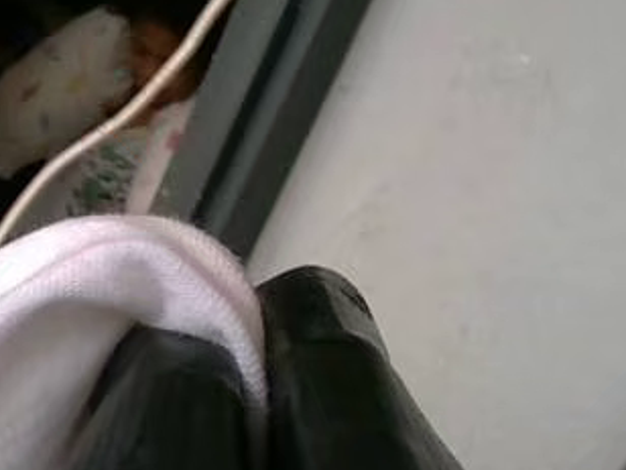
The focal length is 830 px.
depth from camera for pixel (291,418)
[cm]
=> 6.7
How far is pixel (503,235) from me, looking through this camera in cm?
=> 60.7
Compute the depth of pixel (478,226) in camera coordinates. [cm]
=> 61.8
